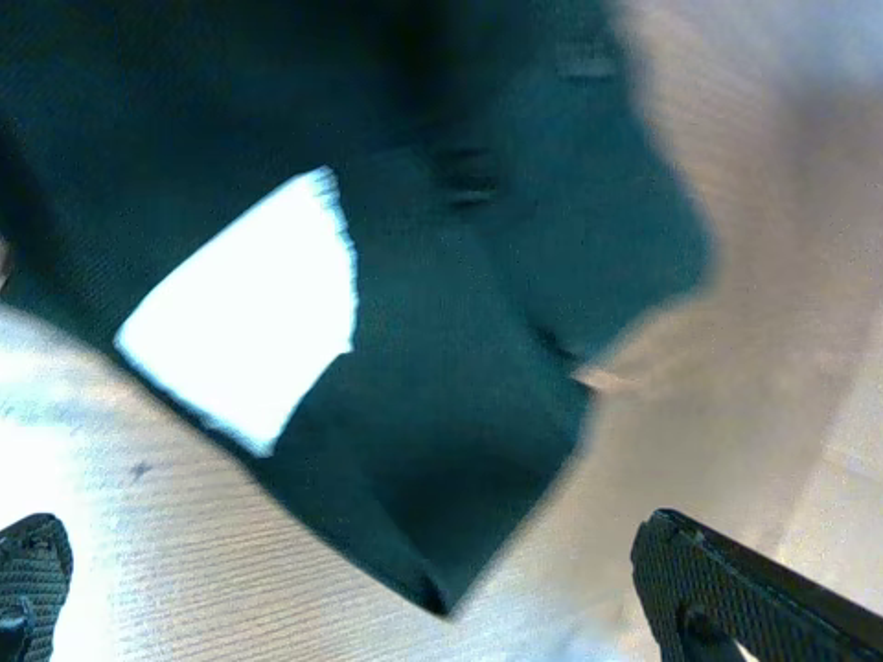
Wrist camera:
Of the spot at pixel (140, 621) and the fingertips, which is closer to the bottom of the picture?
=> the spot at pixel (140, 621)
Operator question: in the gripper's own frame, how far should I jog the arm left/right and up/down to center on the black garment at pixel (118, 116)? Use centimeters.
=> left by 5.7 centimeters, then up by 5.6 centimeters
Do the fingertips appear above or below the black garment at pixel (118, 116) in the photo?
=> below
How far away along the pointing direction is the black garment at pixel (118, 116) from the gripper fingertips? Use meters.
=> about 0.082 meters
